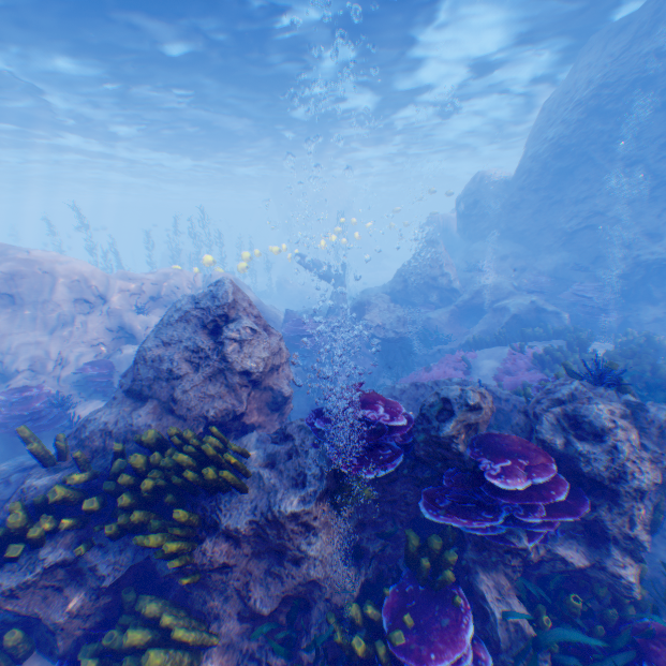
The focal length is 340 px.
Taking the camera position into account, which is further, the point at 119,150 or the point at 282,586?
the point at 119,150

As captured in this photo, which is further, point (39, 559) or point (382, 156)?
point (382, 156)

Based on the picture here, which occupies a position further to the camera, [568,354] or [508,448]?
[568,354]

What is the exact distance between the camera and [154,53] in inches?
548

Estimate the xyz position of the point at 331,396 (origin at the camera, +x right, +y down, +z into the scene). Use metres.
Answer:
(-0.01, 0.82, 4.45)

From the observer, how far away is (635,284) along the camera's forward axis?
13.0 metres

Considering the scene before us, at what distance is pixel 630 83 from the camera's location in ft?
41.1

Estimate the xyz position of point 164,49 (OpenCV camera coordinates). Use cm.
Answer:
(-667, -1121, 1370)

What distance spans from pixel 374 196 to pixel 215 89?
2331 inches

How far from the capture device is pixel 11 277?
10.3 m

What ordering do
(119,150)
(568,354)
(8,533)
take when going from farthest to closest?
(119,150) > (568,354) > (8,533)

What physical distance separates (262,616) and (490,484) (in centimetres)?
310

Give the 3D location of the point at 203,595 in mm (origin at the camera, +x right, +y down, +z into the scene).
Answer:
(-1561, 3165, 4111)

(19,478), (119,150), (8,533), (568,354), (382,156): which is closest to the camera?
(8,533)

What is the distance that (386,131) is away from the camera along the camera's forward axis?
2585cm

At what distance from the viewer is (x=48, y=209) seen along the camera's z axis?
240 feet

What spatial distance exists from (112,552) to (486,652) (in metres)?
4.46

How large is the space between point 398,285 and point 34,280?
47.3 ft

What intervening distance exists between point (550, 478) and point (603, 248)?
14.6m

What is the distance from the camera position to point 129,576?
430 centimetres

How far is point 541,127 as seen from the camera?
50.9 feet

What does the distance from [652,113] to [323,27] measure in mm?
12422

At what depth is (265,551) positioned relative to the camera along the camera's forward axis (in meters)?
4.14
